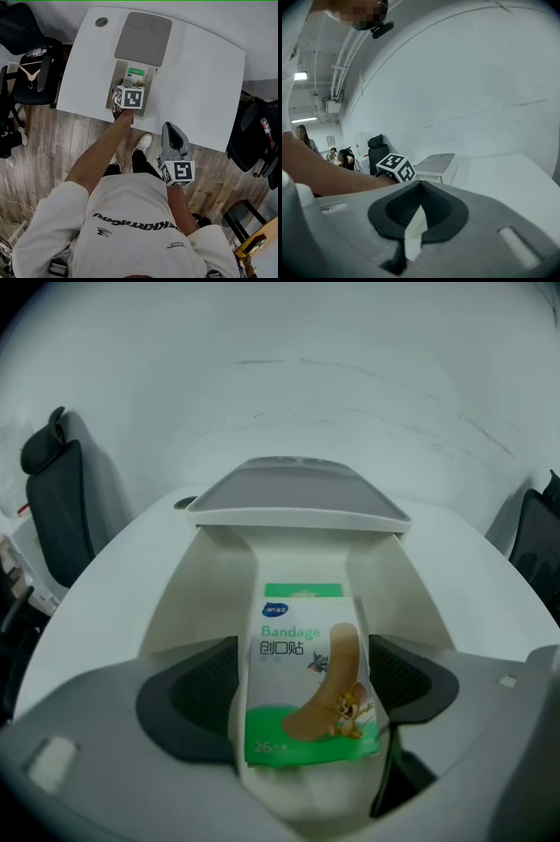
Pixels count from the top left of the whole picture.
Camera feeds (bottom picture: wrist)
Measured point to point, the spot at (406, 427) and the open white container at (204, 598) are 55.6 cm apart.
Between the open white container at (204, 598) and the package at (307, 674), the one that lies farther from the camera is the open white container.
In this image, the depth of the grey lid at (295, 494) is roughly 14.6 cm.
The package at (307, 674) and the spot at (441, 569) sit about 27.0 cm from each other.
